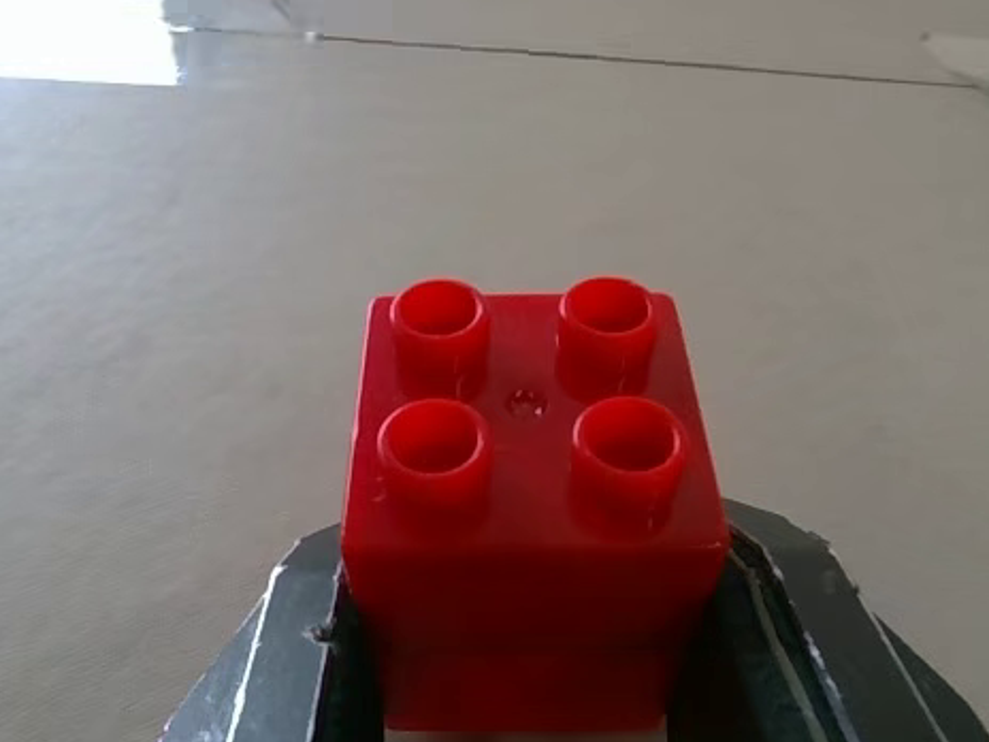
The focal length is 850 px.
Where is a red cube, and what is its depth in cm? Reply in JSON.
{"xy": [533, 521], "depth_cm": 6.8}
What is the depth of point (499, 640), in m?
0.076
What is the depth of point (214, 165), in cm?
17.0
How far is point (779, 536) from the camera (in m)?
0.075
